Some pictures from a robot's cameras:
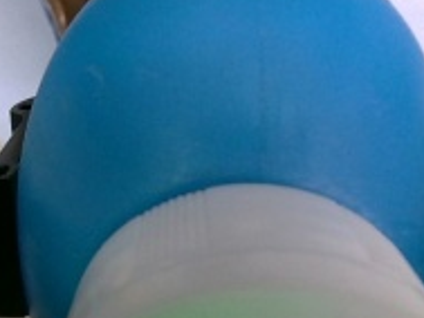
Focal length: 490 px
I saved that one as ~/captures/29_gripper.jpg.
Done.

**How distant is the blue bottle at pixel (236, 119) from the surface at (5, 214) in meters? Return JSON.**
{"estimate_m": 0.051}

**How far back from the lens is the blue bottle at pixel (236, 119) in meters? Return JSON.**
{"estimate_m": 0.077}

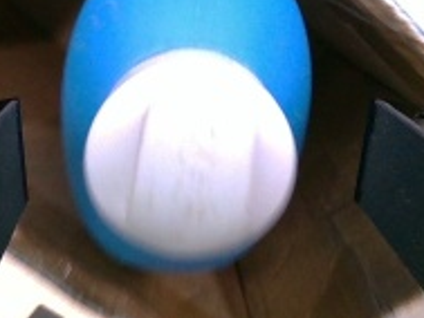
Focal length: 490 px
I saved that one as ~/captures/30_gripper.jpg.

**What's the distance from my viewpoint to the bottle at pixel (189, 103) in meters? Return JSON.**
{"estimate_m": 0.091}

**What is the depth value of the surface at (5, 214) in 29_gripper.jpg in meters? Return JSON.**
{"estimate_m": 0.094}

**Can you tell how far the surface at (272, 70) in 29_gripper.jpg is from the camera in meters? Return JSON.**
{"estimate_m": 0.079}

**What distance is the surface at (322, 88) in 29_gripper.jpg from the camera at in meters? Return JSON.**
{"estimate_m": 0.080}

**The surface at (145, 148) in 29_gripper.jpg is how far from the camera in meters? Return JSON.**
{"estimate_m": 0.077}

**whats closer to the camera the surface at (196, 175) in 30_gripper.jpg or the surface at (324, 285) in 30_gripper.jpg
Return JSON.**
{"estimate": "surface at (196, 175) in 30_gripper.jpg"}

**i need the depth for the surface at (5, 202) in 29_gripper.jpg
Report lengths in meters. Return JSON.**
{"estimate_m": 0.093}

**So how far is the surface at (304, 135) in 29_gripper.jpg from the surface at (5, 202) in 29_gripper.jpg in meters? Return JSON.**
{"estimate_m": 0.058}

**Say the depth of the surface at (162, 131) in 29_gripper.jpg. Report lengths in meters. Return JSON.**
{"estimate_m": 0.077}

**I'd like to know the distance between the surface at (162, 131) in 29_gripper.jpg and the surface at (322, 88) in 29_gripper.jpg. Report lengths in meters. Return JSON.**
{"estimate_m": 0.027}

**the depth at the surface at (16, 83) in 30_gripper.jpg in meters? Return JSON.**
{"estimate_m": 0.175}

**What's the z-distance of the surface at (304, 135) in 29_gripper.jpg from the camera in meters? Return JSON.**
{"estimate_m": 0.079}

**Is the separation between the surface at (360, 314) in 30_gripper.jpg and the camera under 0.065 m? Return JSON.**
{"estimate": false}

